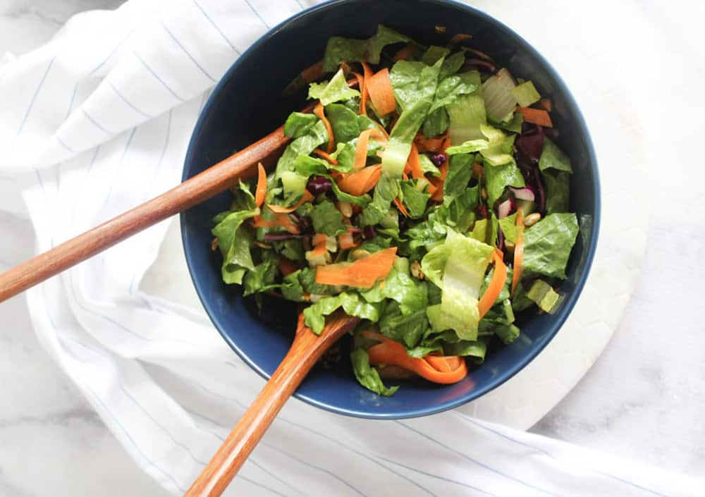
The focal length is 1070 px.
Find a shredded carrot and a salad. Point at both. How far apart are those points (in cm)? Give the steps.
Shredded carrot: at (416, 364), depth ≈ 64.7 cm
Salad: at (410, 206), depth ≈ 65.0 cm
Difference across the image ≈ 9.6 cm
Depth difference = 65.0 − 64.7 = 0.3 cm
Straight-line distance = √(difference across the image² + depth difference²) = √(9.6² + 0.3²) = 9.6 cm
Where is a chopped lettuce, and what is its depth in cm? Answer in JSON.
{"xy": [410, 120], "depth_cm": 65.1}
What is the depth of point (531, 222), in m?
0.65
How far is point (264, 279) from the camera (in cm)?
67.1
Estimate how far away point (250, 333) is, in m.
0.66
